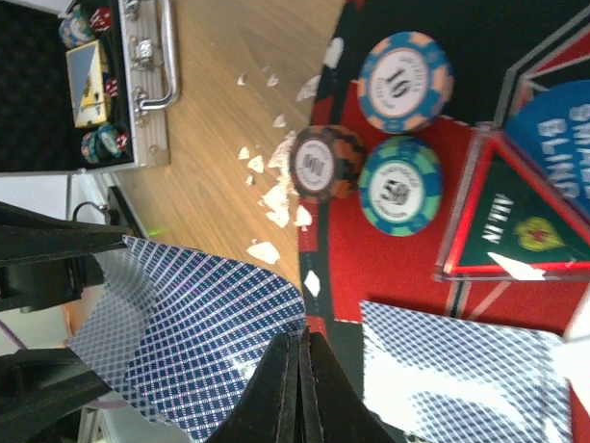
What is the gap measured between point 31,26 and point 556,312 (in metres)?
0.59

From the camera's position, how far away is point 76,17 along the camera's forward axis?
438 mm

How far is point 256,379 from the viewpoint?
0.225 feet

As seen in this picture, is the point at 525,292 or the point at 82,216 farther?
the point at 82,216

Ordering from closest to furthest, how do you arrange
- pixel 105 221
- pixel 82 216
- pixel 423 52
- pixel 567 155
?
pixel 567 155, pixel 423 52, pixel 105 221, pixel 82 216

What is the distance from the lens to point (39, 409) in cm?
13.5

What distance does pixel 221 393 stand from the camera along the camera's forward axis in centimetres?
11.5

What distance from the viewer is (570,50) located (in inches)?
4.94

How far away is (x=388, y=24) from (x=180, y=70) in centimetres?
22.3

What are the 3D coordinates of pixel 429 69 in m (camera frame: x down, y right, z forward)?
(-0.059, 0.052, 0.146)

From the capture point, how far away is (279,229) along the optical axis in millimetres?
258

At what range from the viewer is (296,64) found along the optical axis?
22.6 centimetres

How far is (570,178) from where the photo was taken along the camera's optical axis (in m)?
0.13

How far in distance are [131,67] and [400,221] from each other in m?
0.29

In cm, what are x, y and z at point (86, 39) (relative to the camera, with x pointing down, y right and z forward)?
(-21.3, -24.5, 43.9)

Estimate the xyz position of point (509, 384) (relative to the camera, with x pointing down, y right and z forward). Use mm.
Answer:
(66, 87, 150)

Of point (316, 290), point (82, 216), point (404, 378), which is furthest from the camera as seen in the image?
point (82, 216)

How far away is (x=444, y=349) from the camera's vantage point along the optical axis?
6.69 inches

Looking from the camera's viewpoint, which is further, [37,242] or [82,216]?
[82,216]

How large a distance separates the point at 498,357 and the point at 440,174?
79 millimetres

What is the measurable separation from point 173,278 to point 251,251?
15.0cm

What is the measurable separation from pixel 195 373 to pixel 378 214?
104mm
